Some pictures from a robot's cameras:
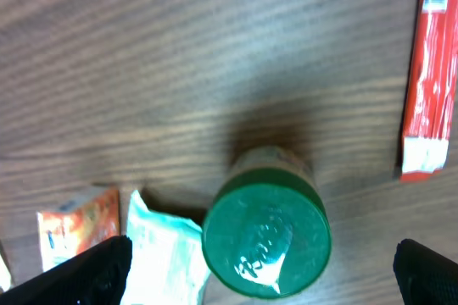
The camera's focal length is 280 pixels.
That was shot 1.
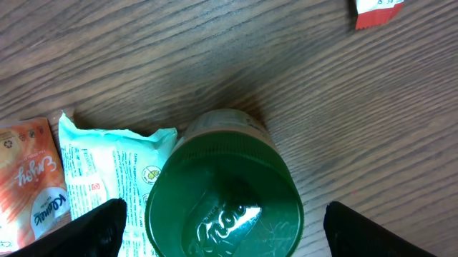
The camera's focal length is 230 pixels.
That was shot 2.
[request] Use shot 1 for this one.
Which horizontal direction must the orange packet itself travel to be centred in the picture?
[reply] Right
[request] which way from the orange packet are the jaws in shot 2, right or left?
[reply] Right
